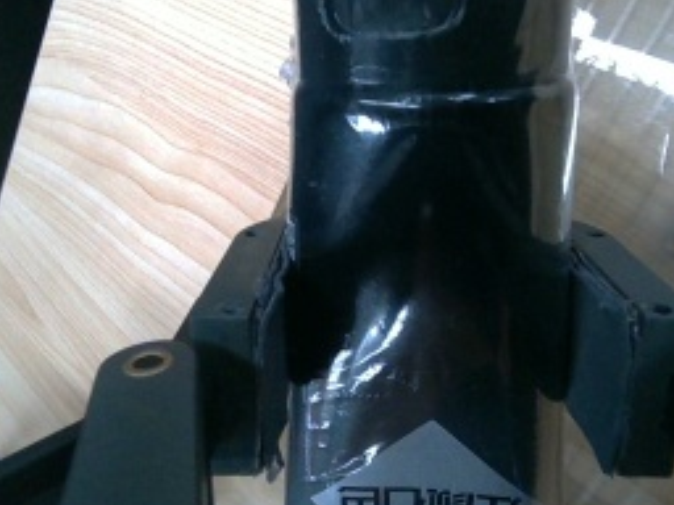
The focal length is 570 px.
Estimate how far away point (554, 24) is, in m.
0.07
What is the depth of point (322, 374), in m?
0.08
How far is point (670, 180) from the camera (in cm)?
15.9
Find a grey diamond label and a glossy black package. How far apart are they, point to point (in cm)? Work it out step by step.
Grey diamond label: at (427, 495), depth: about 7.6 cm
Glossy black package: at (435, 101), depth: about 7.0 cm
Difference in the image plane: about 5.1 cm
Depth difference = 7.6 - 7.0 = 0.6 cm
Distance = sqrt(difference in the image plane^2 + depth difference^2) = sqrt(5.1^2 + 0.6^2) = 5.1 cm
